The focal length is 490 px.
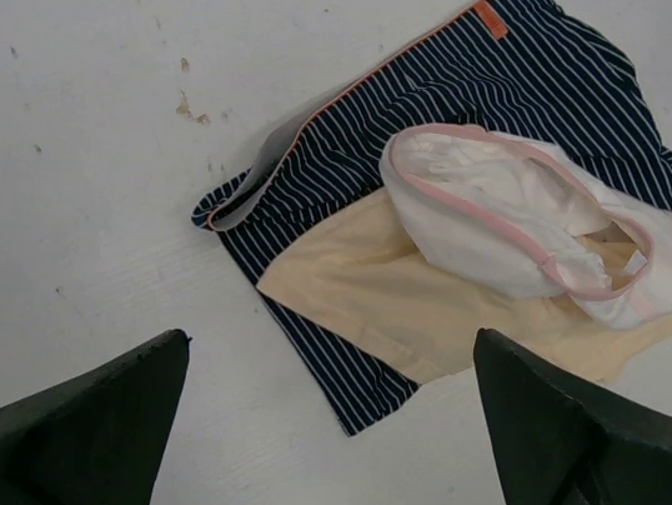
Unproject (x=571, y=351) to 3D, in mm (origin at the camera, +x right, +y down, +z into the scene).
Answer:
(169, 71, 340)

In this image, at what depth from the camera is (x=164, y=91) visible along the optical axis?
1.054ft

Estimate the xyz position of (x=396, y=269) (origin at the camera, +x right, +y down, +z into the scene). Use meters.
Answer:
(0.040, 0.011, 0.317)

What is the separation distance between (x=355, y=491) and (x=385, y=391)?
0.073 m

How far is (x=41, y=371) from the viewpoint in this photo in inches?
12.14

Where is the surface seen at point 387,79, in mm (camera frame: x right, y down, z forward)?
(36, -118, 331)

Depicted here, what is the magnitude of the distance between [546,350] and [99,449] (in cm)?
30.6

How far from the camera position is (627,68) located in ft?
1.026

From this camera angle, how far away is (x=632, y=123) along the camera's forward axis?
1.027ft

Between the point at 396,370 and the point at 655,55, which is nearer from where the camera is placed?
the point at 396,370

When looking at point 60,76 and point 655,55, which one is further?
point 655,55

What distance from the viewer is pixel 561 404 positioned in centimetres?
8.6

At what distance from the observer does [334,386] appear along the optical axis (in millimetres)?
327

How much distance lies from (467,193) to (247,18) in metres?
0.190

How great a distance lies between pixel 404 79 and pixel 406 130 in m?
0.069

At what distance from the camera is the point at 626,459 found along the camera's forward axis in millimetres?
65

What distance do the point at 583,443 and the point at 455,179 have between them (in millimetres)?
219

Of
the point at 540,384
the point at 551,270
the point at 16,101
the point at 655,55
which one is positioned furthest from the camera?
the point at 655,55

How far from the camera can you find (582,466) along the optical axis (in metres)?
0.078

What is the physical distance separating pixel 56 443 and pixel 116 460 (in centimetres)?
2.3

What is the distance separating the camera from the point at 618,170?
1.081 ft

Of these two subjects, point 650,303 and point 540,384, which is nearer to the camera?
point 540,384

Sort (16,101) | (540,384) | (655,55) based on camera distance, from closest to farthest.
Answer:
1. (540,384)
2. (16,101)
3. (655,55)
